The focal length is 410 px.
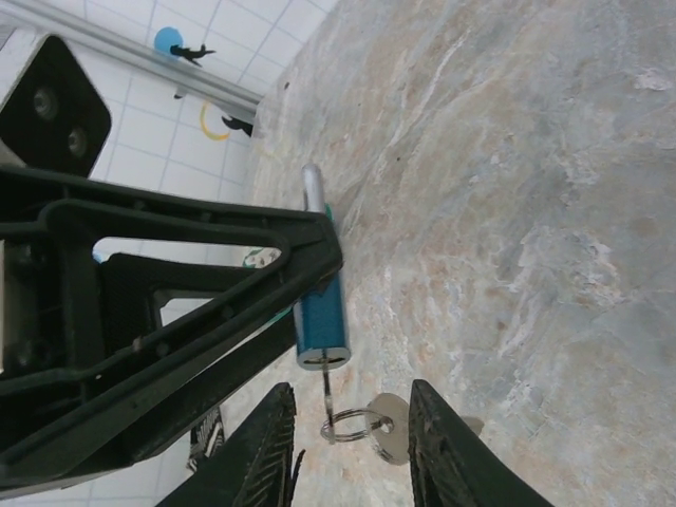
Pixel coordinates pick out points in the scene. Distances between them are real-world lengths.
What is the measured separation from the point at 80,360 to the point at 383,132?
28.7cm

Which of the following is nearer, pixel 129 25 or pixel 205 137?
pixel 129 25

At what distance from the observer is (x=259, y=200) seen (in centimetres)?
58.5

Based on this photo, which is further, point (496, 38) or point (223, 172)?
point (223, 172)

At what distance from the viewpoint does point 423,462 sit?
0.076m

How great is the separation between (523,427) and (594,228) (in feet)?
0.287

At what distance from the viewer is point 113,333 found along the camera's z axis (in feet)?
0.430

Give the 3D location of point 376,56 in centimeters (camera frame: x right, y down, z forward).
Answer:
(3.1, -17.8, 37.1)

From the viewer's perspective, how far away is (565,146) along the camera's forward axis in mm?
186

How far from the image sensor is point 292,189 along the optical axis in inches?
18.99

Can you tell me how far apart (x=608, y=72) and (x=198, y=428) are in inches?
21.98

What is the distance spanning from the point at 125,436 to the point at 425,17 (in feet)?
1.090

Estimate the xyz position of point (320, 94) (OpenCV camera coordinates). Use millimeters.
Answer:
(-25, -183, 473)

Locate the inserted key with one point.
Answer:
[327, 393]

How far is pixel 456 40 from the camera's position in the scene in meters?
0.274

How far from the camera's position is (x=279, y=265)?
0.324 ft

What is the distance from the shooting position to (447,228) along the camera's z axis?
0.241 metres

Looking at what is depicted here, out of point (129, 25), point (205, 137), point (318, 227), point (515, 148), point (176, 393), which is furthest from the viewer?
point (205, 137)
